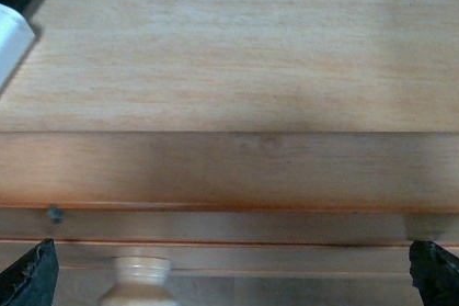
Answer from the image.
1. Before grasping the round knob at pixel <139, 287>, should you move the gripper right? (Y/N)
N
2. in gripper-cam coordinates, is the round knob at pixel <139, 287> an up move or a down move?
Go down to aim at the round knob at pixel <139, 287>.
